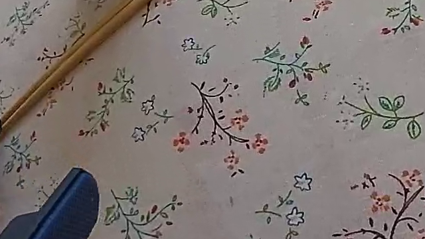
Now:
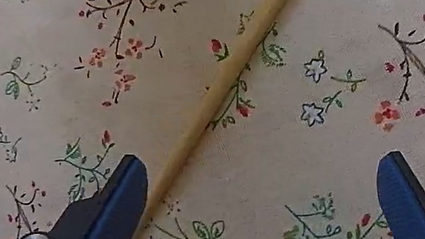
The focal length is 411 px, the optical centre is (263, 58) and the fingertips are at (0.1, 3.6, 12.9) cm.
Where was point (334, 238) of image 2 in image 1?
[133, 217]
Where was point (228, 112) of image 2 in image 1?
[95, 127]
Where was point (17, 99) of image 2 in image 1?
out of view
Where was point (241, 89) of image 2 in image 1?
[105, 113]
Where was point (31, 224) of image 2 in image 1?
out of view
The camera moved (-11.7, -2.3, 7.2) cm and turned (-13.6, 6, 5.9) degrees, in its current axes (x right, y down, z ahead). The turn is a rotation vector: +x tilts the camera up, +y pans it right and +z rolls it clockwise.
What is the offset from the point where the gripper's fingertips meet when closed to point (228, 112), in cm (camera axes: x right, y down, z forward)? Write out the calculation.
In image 1: (95, 127)
Lens distortion: too large to triangulate
Estimated depth: about 16.9 cm
Right of the camera = (x - centre x) * depth / focal length = (228 - 263) * 16.9 / 411 = -1.4 cm
Down from the camera = (y - centre y) * depth / focal length = (112 - 58) * 16.9 / 411 = 2.2 cm
From the fingertips = (right, down, depth) - fingertips = (-1.4, 2.2, 16.9) - (0.1, 3.6, 12.9) = (-1.5, -1.4, 4.0) cm
Would the fingertips close on that exact spot? no
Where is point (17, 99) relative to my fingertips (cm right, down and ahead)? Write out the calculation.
In image 1: out of view, so can't triangulate
Estimated depth: about 19.1 cm
Right of the camera: about -13.2 cm
Down from the camera: about 2.2 cm
From the fingertips = (right, down, depth) - fingertips = (-13.2, 2.2, 19.1) - (0.1, 3.6, 12.9) = (-13.3, -1.4, 6.2) cm
Would the fingertips close on that exact spot? no
